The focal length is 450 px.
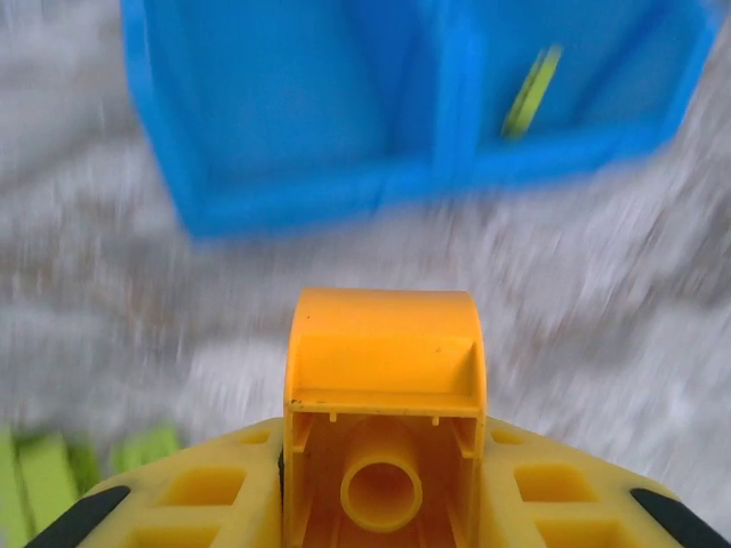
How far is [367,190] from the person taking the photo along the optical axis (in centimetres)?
25.1

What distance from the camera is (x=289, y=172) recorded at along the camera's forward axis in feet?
0.998

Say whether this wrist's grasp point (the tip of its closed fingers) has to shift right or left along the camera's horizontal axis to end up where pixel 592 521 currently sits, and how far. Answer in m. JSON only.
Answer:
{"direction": "right", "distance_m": 0.027}

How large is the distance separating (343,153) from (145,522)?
283 mm

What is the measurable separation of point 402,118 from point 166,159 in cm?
14.5

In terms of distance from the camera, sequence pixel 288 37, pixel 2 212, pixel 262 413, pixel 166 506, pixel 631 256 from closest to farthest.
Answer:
pixel 166 506, pixel 262 413, pixel 2 212, pixel 631 256, pixel 288 37

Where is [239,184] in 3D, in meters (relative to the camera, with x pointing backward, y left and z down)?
(-0.297, 0.087, -0.060)

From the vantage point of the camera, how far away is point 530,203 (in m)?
0.321

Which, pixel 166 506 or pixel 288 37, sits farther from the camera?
pixel 288 37

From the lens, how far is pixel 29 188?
0.285 m

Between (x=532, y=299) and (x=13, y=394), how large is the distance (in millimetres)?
313

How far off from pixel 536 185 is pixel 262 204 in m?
0.201

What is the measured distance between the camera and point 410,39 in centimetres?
24.6

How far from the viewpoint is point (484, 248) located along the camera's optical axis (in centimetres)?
30.5

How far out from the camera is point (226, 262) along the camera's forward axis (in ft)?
0.928

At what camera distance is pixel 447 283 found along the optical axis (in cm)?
29.4

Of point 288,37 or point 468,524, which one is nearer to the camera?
point 468,524

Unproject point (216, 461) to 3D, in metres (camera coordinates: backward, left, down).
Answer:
(-0.071, 0.025, 0.030)

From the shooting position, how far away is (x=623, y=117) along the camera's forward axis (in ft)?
0.995

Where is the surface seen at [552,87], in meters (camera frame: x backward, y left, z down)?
(-0.349, -0.142, -0.147)

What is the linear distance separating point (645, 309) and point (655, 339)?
20mm

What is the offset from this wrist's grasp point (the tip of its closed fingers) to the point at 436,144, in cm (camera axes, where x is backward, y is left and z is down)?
(-14.8, -3.4, -10.5)

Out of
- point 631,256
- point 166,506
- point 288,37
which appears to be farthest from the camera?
point 288,37

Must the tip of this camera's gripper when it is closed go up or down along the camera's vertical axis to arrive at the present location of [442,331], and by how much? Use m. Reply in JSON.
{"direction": "up", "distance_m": 0.026}

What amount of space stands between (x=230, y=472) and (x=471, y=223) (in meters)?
0.266

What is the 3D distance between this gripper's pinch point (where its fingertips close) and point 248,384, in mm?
184

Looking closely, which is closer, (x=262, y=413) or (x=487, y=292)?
(x=262, y=413)
